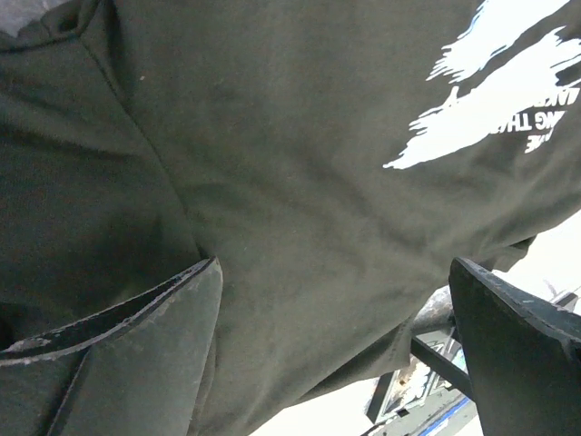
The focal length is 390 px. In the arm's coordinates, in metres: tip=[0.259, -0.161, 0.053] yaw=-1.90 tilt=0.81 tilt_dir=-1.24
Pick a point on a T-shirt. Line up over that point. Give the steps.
T-shirt: pixel (332, 143)
Going straight down, the gripper lands at: (274, 229)
Error right in the picture ≈ 0.032 m
Error up in the picture ≈ 0.035 m
Picture right, in the arm's axes = (cos(yaw), sin(yaw)) = (cos(-1.90), sin(-1.90)) = (-0.323, -0.946)
Picture up, in the arm's axes = (-sin(yaw), cos(yaw)) = (0.946, -0.323)
Move = error right × picture right + error up × picture up = 0.032 × (-0.323, -0.946) + 0.035 × (0.946, -0.323) = (0.023, -0.042) m
Target = tip + move = (0.259, -0.161) + (0.023, -0.042) = (0.282, -0.203) m
Length of the move = √(0.023² + (-0.042)²) = 0.048 m
Lined up before the move (within 0.02 m)? 0.048 ≥ 0.02, so no
